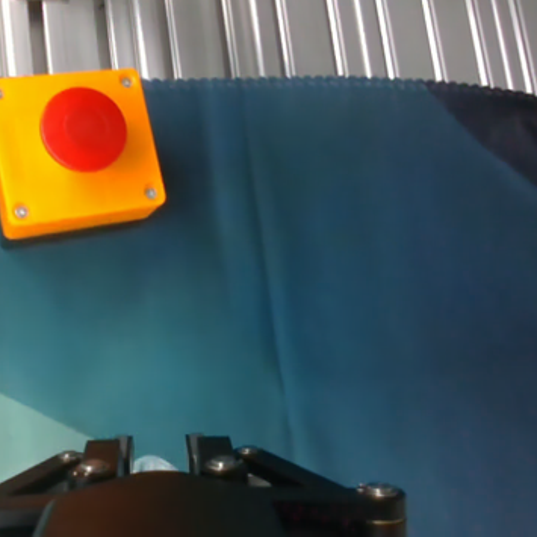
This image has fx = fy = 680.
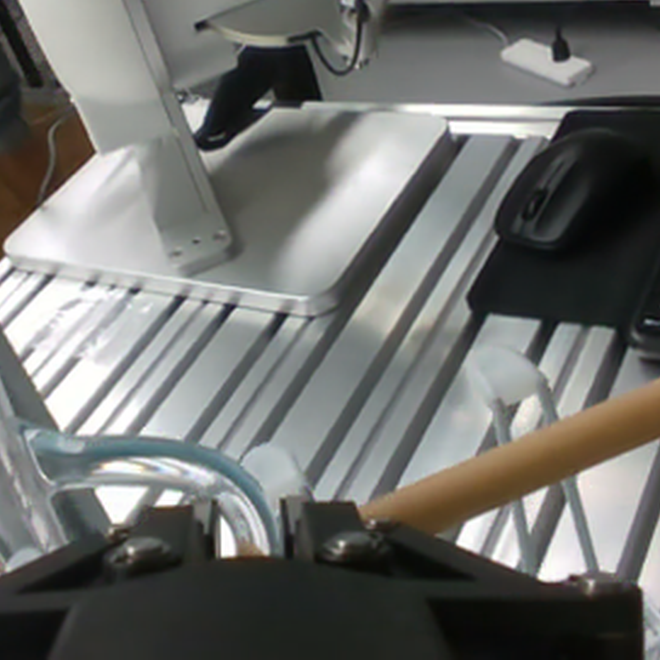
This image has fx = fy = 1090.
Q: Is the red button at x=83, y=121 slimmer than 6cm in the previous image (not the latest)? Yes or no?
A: Yes.
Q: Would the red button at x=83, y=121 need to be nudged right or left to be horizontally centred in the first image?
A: Right.
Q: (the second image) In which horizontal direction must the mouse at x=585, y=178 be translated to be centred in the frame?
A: Left.
